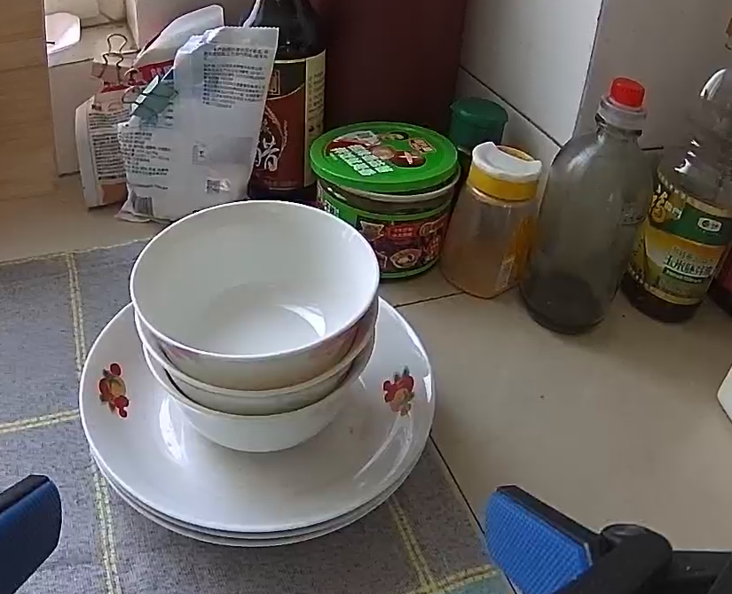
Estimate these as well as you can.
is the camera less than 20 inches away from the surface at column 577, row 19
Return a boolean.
true
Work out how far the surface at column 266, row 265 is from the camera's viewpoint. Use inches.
Somewhere near 12.8 inches.
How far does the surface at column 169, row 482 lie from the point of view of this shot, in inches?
It's 11.6 inches away.
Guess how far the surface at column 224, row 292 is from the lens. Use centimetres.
Its depth is about 31.8 centimetres.
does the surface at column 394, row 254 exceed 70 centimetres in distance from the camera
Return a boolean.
false
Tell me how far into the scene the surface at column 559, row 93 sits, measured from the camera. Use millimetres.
Roughly 422 millimetres from the viewpoint.
